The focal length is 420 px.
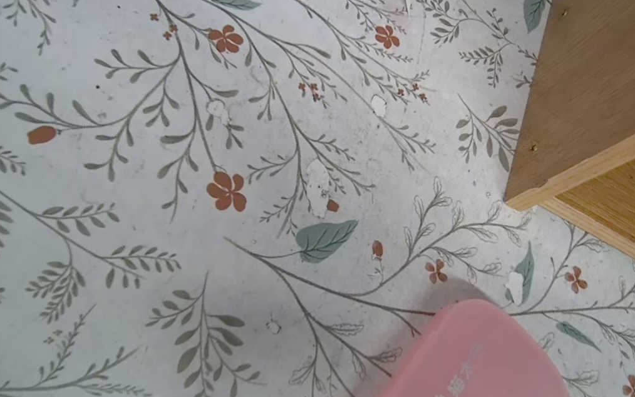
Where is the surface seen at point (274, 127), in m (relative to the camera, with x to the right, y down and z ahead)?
(-0.021, -0.031, 0.211)

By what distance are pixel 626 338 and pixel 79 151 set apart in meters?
0.286

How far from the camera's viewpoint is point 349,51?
0.235 m

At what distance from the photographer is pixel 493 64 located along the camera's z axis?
256 mm

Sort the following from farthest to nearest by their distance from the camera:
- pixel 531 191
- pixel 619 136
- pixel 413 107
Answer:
pixel 413 107 > pixel 531 191 > pixel 619 136

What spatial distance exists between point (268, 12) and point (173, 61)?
5.6 centimetres

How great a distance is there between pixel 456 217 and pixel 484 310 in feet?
0.166

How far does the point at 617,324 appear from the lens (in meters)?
0.218

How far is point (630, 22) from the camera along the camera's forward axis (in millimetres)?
189

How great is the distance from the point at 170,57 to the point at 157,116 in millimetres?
30

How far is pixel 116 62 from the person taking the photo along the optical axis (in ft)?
0.667

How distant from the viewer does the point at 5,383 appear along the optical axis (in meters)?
0.154

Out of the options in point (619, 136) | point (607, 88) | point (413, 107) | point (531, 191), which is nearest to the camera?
point (619, 136)

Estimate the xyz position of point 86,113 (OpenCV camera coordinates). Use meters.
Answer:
(-0.100, -0.033, 0.193)

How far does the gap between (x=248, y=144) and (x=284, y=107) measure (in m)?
0.027

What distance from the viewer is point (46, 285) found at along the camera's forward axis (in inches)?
6.59

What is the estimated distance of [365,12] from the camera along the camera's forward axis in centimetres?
24.5

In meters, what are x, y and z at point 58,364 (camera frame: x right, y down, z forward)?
(-0.097, 0.060, 0.159)

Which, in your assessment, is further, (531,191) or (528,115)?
(528,115)

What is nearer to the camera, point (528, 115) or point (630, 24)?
point (630, 24)

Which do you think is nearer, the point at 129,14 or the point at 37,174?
the point at 37,174

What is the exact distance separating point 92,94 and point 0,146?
0.040 metres

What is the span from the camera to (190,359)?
0.554 ft
